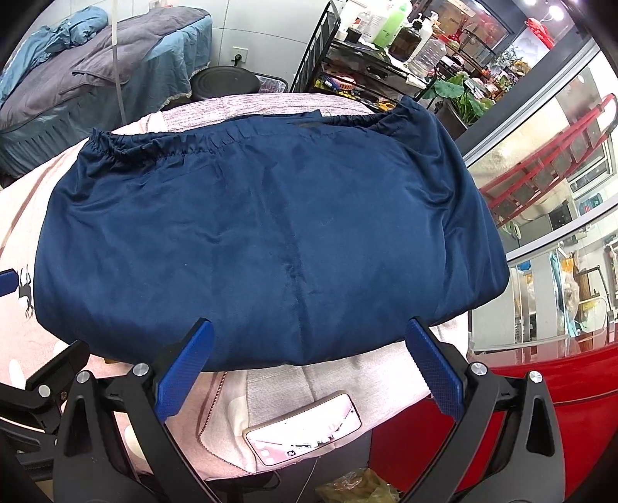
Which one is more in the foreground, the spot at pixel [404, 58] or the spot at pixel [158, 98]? spot at pixel [404, 58]
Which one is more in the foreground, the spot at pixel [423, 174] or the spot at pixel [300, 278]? spot at pixel [300, 278]
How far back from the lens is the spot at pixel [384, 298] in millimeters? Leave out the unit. 200
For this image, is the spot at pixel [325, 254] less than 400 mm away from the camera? yes
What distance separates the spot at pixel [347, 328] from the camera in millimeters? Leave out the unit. 192
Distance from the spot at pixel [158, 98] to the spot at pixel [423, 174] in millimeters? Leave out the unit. 944
